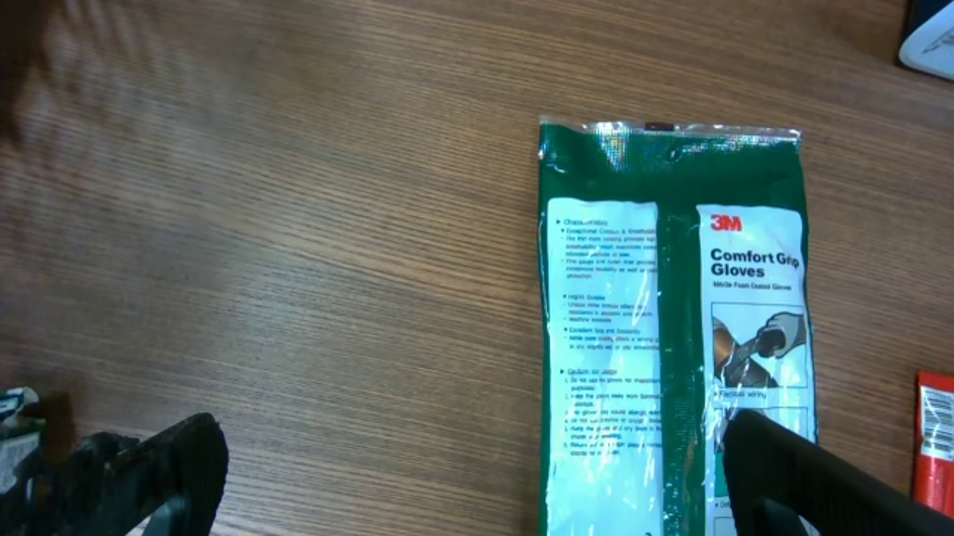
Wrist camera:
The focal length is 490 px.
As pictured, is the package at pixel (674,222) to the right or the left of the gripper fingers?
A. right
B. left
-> A.
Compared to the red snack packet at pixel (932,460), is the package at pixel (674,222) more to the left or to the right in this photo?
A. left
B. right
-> A.
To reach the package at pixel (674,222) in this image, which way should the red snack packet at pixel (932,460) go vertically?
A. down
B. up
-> B.
